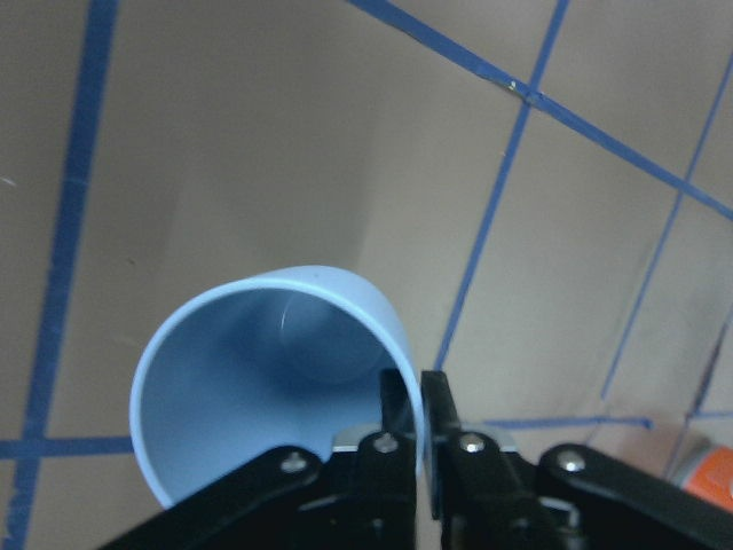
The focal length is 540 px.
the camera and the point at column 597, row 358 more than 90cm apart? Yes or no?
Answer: no
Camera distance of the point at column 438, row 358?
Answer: ~37.3cm
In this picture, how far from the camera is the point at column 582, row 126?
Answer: ~37.7cm
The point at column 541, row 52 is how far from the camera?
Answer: ~33.1cm
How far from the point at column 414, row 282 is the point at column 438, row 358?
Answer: ~6.8cm
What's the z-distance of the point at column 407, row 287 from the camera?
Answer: ~33.5cm
